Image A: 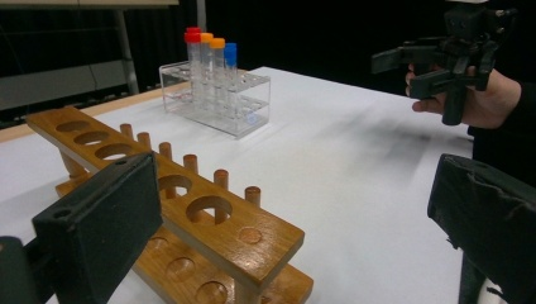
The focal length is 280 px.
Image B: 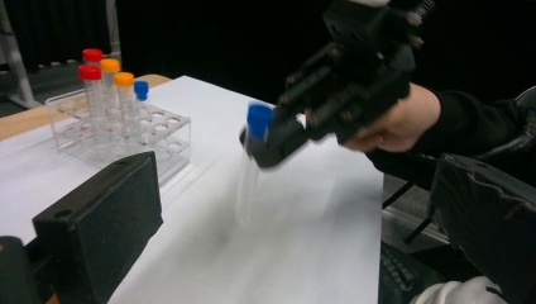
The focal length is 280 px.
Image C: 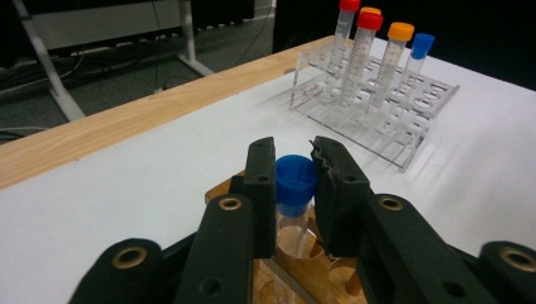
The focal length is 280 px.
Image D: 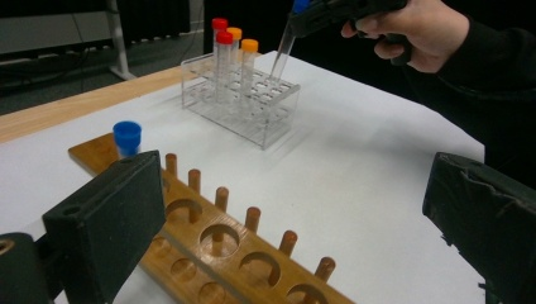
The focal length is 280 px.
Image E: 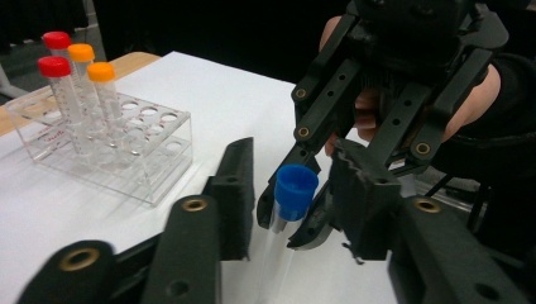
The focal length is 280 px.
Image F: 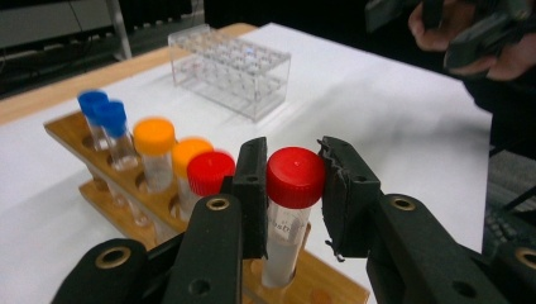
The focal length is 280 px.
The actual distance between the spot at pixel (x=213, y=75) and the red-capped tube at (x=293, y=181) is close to 33.2 cm.
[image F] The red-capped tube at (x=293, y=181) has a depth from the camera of 8.6 cm.
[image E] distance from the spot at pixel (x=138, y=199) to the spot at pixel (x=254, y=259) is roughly 13.6 cm
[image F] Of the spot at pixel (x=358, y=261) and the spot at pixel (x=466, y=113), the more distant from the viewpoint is the spot at pixel (x=466, y=113).
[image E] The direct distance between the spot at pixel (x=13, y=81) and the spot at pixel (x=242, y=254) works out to 209.5 cm.
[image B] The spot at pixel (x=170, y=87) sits 60.8 cm from the camera.
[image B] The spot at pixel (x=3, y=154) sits 34.5 cm from the camera.
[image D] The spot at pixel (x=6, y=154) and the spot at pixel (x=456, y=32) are 51.3 cm apart.
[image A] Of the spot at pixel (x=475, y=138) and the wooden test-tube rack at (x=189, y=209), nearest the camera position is the wooden test-tube rack at (x=189, y=209).
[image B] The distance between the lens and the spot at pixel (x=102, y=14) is 223.5 cm.
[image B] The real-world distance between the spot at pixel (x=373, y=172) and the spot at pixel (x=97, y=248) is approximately 45.9 cm.
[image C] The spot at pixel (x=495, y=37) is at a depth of 74.6 cm.
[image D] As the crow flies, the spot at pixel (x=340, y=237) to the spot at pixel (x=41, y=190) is 30.3 cm.
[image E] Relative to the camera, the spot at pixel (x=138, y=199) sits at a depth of 28.6 cm.
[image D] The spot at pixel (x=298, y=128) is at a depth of 43.4 cm.
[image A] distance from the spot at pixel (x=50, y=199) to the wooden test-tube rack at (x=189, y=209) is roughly 21.0 cm
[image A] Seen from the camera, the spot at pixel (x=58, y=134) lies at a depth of 19.8 cm.
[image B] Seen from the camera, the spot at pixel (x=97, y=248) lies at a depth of 6.0 cm.
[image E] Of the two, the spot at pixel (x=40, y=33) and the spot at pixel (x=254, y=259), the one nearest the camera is the spot at pixel (x=254, y=259).
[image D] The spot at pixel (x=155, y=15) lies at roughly 227.2 cm from the camera.
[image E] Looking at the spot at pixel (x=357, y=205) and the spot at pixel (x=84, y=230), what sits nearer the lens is the spot at pixel (x=357, y=205).
